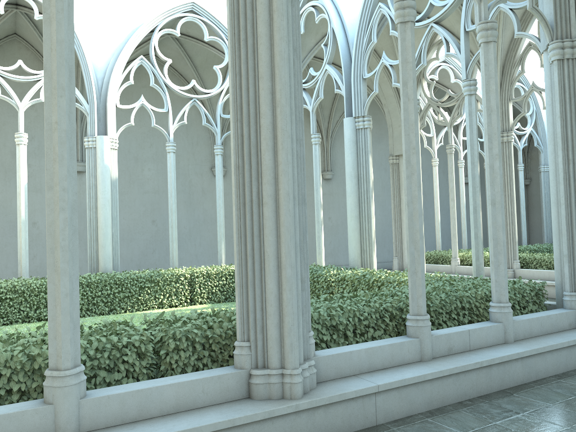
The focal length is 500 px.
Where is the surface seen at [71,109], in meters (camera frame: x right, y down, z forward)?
(-1.54, -0.76, 3.55)

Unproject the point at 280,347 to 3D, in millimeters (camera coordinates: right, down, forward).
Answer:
(-57, 1070, 4064)

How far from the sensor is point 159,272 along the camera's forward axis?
11.2 meters

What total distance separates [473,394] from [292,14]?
3992 mm

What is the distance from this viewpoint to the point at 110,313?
34.9ft

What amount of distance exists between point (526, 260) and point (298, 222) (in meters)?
10.5

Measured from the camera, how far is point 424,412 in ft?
15.0

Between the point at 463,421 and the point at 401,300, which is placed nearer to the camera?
the point at 463,421

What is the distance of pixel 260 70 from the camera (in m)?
4.14

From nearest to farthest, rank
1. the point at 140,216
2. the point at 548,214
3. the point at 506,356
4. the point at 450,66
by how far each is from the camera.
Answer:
the point at 506,356 < the point at 140,216 < the point at 450,66 < the point at 548,214

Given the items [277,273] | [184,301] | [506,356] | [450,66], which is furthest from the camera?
[450,66]

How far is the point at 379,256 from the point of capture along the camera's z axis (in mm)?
21036

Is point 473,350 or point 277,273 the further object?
point 473,350

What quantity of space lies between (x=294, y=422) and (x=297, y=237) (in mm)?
1472

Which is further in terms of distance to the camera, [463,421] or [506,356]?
[506,356]

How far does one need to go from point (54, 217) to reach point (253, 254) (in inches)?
59.9

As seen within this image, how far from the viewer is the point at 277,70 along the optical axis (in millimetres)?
4101

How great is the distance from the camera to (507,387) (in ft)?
16.9

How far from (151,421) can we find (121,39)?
11558mm

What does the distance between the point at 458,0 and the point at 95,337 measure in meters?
7.51

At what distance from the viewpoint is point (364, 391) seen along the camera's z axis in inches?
165

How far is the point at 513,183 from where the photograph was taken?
12.6m

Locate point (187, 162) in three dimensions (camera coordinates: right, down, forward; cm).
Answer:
(-346, -182, 1707)
